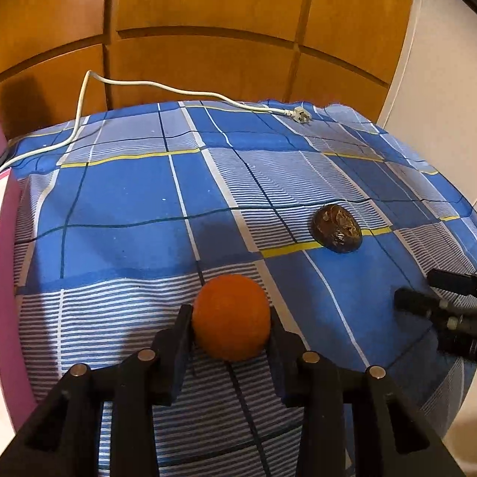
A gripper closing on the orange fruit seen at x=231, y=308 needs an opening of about 3.4 centimeters.
